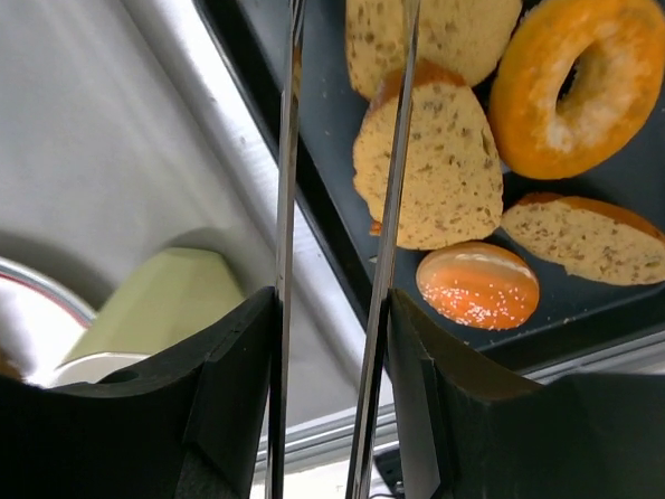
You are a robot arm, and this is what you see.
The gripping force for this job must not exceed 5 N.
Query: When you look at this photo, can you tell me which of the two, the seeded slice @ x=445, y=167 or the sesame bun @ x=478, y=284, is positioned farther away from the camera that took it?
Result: sesame bun
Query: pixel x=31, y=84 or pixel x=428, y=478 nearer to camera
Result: pixel x=428, y=478
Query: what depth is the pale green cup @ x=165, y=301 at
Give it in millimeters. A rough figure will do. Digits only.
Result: 225
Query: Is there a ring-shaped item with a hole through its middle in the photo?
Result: Yes, there is.
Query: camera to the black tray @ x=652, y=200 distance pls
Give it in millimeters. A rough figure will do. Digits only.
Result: 278
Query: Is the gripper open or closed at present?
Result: It is open.
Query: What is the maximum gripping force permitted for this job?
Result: 5 N
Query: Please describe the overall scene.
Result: The photo looks down past two thin metal gripper fingers with black mounts. On the right, a dark tray holds several bread items, including speckled slices, a bagel and a small glossy bun with pale seeds. On the left, a pale green cup and part of a white rimmed dish rest on a grey surface.
